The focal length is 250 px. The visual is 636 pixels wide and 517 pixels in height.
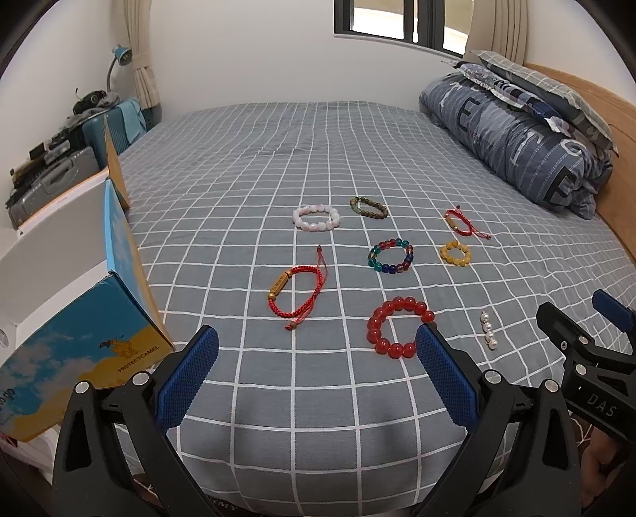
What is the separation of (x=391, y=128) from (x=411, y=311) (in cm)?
86.9

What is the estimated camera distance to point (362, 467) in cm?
13.3

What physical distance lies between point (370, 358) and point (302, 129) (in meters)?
0.861

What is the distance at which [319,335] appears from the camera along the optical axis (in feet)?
0.741

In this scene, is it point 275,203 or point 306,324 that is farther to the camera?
point 275,203

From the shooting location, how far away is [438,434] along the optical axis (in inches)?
5.73

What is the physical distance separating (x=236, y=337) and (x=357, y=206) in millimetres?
291

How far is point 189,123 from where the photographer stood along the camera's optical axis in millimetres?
897

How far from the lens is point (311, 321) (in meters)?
0.237

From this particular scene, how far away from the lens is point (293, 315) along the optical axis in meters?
0.239

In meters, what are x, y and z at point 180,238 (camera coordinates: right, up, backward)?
(-0.204, 0.034, -0.327)

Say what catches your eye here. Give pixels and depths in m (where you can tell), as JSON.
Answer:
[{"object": "grey checked bed", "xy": [278, 167], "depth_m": 0.549}, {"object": "red cord bracelet", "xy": [296, 294]}, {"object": "red bead bracelet", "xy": [398, 333]}, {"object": "multicolour bead bracelet", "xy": [390, 256]}]

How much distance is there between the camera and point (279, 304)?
0.252 metres

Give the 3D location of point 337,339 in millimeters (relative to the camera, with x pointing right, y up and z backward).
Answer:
(20, -73, -222)

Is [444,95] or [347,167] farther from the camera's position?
[444,95]

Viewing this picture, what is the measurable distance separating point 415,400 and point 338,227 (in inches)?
9.92

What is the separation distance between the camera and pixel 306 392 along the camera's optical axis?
0.594 feet

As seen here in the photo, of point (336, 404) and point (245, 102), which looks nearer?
point (336, 404)
